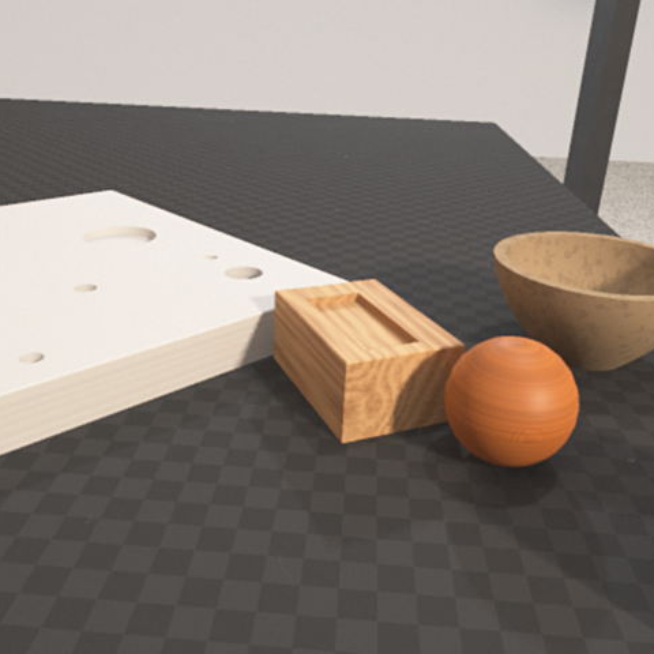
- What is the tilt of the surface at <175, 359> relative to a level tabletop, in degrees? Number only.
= 90
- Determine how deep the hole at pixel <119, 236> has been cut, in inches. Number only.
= 0.2
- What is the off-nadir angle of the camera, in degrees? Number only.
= 66
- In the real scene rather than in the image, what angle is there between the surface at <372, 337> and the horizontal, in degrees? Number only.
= 0
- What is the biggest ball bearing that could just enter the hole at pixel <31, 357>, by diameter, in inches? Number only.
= 0.3
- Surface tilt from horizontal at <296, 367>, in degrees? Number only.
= 90
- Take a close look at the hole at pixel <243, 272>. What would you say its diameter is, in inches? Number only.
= 0.7
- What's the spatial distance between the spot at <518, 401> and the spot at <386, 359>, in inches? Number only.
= 1.7
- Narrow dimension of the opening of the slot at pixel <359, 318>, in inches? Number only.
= 0.8
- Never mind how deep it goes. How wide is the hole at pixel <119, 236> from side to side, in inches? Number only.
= 1.4
